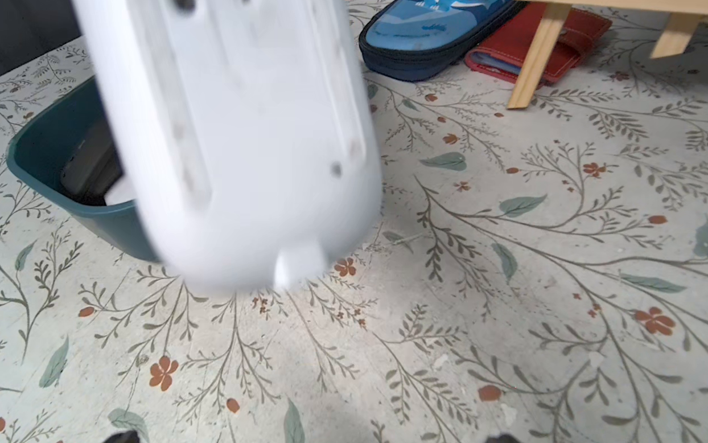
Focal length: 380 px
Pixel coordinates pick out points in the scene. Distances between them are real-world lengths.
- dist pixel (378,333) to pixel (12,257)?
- 28.7 centimeters
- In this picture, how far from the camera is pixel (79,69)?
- 46.7 centimeters
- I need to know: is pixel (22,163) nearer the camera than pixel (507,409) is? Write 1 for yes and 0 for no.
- 0
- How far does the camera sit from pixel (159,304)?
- 23.7 centimeters
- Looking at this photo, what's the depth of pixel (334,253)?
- 7.5 centimeters
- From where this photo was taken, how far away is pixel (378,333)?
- 21.7 centimeters
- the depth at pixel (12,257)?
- 27.2 centimeters
